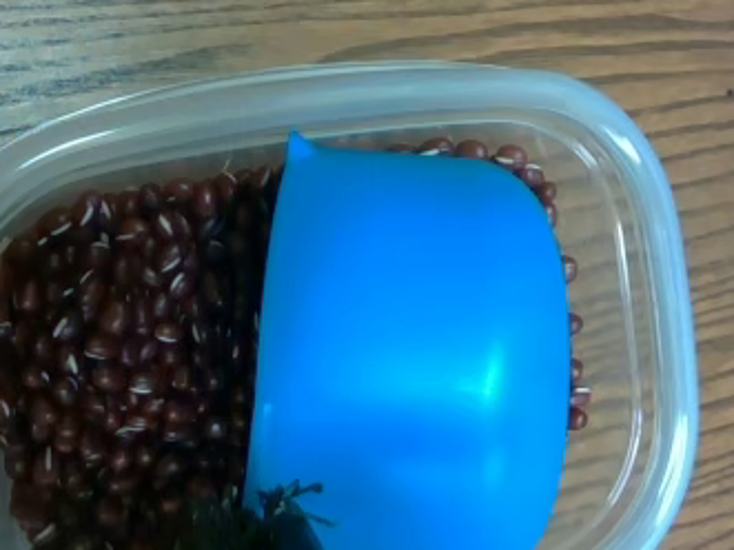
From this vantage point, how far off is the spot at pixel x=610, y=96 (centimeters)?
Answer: Looks like 25.5 cm.
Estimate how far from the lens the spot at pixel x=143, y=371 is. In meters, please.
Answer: Depth: 0.145 m.
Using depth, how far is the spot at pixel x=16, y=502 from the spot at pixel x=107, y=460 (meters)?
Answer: The distance is about 0.020 m.
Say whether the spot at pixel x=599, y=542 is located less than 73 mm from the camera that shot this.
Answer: No
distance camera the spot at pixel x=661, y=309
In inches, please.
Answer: Somewhere near 6.7 in.
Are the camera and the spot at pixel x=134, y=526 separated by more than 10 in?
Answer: No
